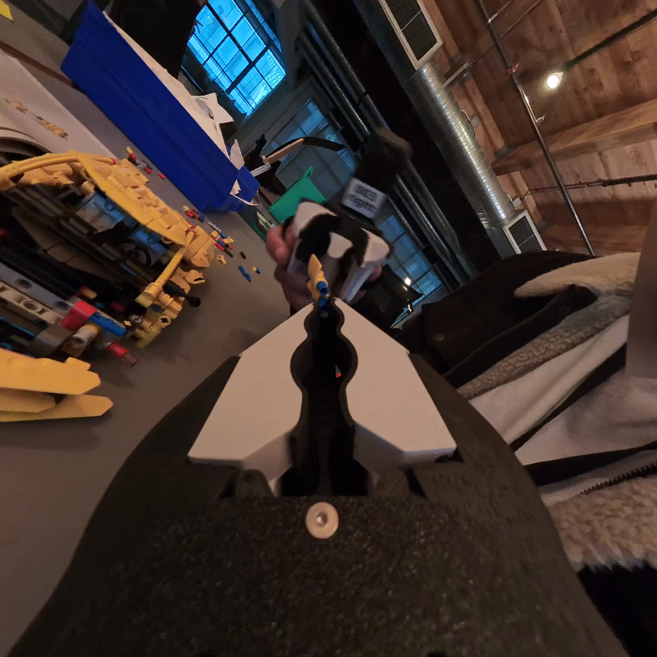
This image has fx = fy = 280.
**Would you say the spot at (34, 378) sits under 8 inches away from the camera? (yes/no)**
Yes.

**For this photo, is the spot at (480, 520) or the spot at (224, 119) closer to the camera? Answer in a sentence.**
It looks like the spot at (480, 520) is nearer.

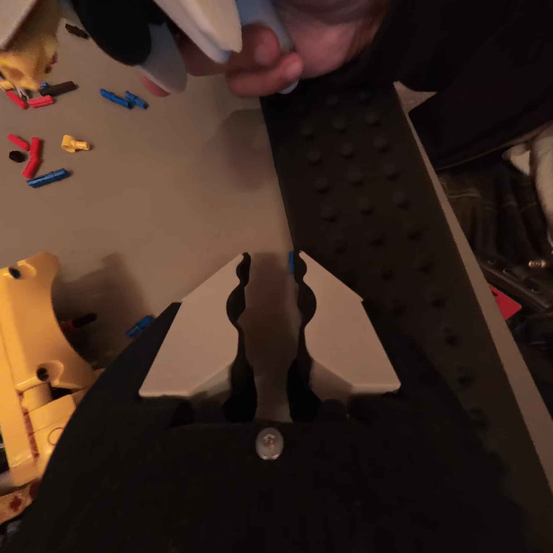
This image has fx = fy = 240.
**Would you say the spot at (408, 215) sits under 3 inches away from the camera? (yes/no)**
No.

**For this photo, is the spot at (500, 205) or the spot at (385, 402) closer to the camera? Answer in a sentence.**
It looks like the spot at (385, 402) is nearer.

